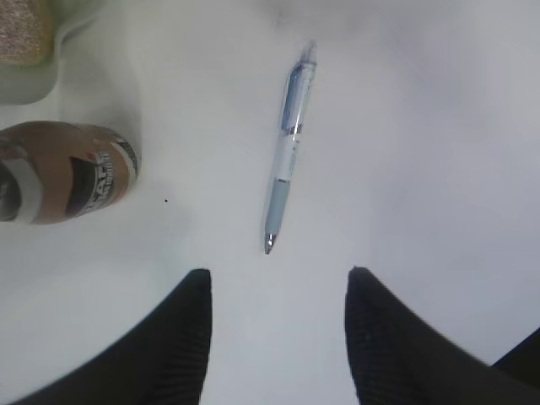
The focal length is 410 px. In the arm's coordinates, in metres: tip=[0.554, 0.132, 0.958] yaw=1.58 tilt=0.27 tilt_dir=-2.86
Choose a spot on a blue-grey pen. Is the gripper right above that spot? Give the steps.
Blue-grey pen: at (302, 75)
Spot straight below the gripper: (293, 207)
Error right in the picture ≈ 0.004 m
Error up in the picture ≈ 0.092 m
Picture right, in the arm's axes = (cos(yaw), sin(yaw)) = (cos(1.58), sin(1.58)) = (-0.009, 1.000)
Picture up, in the arm's axes = (-sin(yaw), cos(yaw)) = (-1.000, -0.009)
Move = error right · picture right + error up · picture up = 0.004 · (-0.009, 1.000) + 0.092 · (-1.000, -0.009) = (-0.092, 0.003) m
Target = tip + move = (0.554, 0.132) + (-0.092, 0.003) = (0.462, 0.135) m
Length of the move = √((-0.092)² + 0.003²) = 0.092 m
Lined up (within 0.02 m)? 0.092 ≥ 0.02, so no
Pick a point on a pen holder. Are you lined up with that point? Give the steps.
Pen holder: at (25, 84)
Spot straight below the gripper: (293, 207)
Error right in the picture ≈ -0.193 m
Error up in the picture ≈ 0.086 m
Picture right, in the arm's axes = (cos(yaw), sin(yaw)) = (cos(1.58), sin(1.58)) = (-0.009, 1.000)
Picture up, in the arm's axes = (-sin(yaw), cos(yaw)) = (-1.000, -0.009)
Move = error right · picture right + error up · picture up = -0.193 · (-0.009, 1.000) + 0.086 · (-1.000, -0.009) = (-0.084, -0.194) m
Target = tip + move = (0.554, 0.132) + (-0.084, -0.194) = (0.470, -0.062) m
Length of the move = √((-0.084)² + (-0.194)²) = 0.211 m
Lined up (within 0.02 m)? 0.211 ≥ 0.02, so no
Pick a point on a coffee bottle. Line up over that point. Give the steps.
Coffee bottle: at (64, 170)
Spot straight below the gripper: (293, 207)
Error right in the picture ≈ -0.115 m
Error up in the picture ≈ 0.030 m
Picture right, in the arm's axes = (cos(yaw), sin(yaw)) = (cos(1.58), sin(1.58)) = (-0.009, 1.000)
Picture up, in the arm's axes = (-sin(yaw), cos(yaw)) = (-1.000, -0.009)
Move = error right · picture right + error up · picture up = -0.115 · (-0.009, 1.000) + 0.030 · (-1.000, -0.009) = (-0.029, -0.115) m
Target = tip + move = (0.554, 0.132) + (-0.029, -0.115) = (0.525, 0.017) m
Length of the move = √((-0.029)² + (-0.115)²) = 0.119 m
Lined up before the move (within 0.02 m)? 0.119 ≥ 0.02, so no
